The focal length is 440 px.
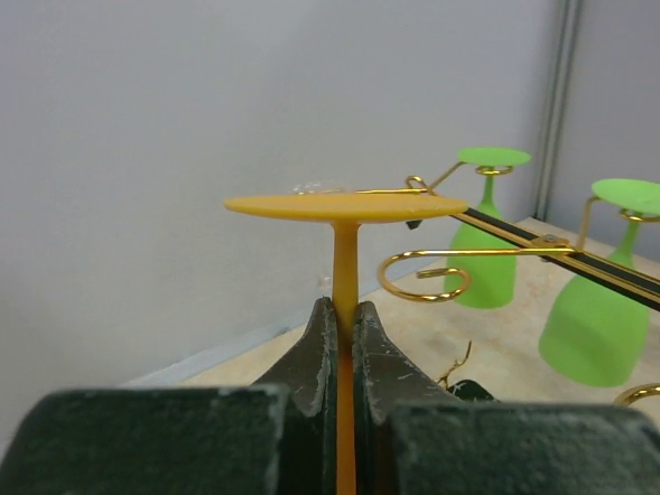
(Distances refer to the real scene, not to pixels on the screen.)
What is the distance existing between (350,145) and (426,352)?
0.321 metres

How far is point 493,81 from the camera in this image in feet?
2.524

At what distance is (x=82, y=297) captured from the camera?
20.85 inches

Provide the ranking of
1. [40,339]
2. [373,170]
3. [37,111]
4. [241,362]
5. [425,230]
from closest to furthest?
[37,111] < [40,339] < [241,362] < [373,170] < [425,230]

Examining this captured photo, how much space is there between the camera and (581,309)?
0.363m

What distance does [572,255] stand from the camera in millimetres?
272

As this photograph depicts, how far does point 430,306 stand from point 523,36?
51.3 cm

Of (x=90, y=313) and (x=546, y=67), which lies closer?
(x=90, y=313)

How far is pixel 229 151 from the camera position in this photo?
563mm

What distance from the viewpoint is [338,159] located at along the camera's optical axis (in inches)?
25.80

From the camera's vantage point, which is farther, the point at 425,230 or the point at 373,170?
the point at 425,230

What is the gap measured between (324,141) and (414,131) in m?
0.170

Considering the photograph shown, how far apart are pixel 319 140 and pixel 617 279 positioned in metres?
0.455

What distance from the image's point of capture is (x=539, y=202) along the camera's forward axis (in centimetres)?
95.4

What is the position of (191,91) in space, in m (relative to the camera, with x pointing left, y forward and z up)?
(0.160, 0.512, 0.180)

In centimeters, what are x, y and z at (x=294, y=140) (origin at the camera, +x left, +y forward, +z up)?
(4.9, 60.6, 14.7)

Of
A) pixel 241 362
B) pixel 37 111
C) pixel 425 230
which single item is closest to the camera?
pixel 37 111

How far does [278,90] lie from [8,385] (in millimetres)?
481

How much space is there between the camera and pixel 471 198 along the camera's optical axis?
84.4 cm

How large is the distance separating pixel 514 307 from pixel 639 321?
0.326 meters

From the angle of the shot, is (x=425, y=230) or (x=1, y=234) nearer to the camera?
(x=1, y=234)

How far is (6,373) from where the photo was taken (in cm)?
51.3

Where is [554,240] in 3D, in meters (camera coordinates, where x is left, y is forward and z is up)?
(-0.149, 0.285, 0.005)
